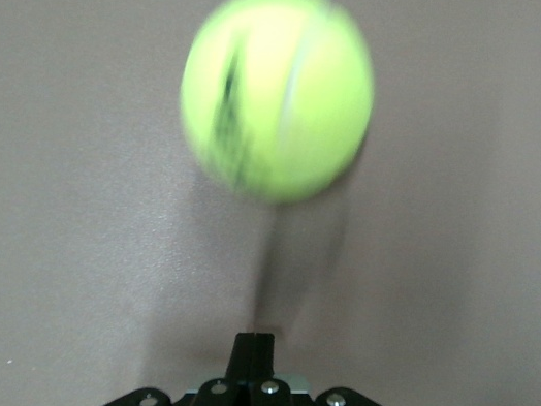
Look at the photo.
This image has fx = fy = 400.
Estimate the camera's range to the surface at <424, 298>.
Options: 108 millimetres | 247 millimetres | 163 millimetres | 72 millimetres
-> 163 millimetres
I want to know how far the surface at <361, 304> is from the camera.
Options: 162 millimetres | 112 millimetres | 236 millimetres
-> 162 millimetres
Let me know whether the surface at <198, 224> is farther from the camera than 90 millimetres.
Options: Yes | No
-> Yes
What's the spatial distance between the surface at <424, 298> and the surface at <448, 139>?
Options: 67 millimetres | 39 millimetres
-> 67 millimetres
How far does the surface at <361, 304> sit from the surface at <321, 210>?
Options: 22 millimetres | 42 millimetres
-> 42 millimetres
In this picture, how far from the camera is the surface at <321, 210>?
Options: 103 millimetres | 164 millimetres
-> 164 millimetres
